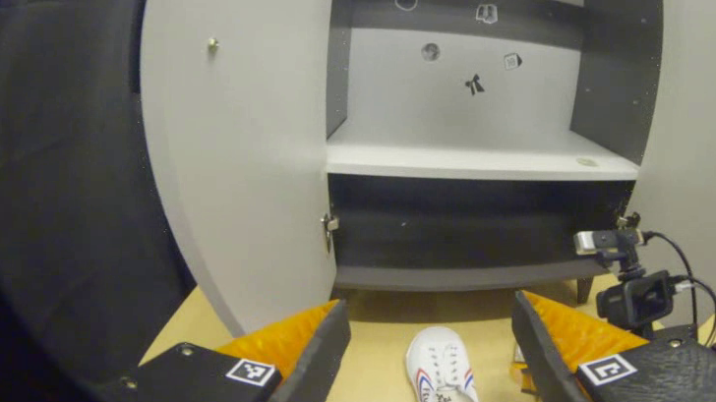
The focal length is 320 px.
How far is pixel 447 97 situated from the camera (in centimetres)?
58.6

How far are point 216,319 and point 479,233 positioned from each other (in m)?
0.569

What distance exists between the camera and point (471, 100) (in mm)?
580

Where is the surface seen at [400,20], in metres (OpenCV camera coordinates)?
(0.070, -0.397, 0.514)

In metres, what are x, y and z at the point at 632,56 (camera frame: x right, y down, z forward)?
(0.463, -0.263, 0.325)

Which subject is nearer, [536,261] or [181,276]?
[536,261]

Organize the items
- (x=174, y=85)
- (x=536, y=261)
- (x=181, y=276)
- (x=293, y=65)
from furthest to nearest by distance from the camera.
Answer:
(x=181, y=276) → (x=536, y=261) → (x=293, y=65) → (x=174, y=85)

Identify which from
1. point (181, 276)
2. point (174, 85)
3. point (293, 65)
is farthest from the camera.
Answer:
point (181, 276)

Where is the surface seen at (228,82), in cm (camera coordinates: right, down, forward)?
(-7.9, -7.3, 16.0)

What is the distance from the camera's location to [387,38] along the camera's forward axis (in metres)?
0.540

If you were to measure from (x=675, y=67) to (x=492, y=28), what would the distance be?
1.218 ft

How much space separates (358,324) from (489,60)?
640 millimetres

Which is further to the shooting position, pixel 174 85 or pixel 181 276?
pixel 181 276

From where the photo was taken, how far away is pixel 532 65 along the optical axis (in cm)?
51.3

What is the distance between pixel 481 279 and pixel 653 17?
23.13 inches

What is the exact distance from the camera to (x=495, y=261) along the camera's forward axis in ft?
1.653

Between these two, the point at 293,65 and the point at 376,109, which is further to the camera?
the point at 376,109

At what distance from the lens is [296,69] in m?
0.260

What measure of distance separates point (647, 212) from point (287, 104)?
0.534 m

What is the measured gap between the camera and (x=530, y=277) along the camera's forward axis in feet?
1.500

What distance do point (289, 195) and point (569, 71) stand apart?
0.626m

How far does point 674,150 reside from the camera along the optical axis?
0.905 feet

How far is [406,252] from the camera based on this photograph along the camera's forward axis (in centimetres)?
54.4
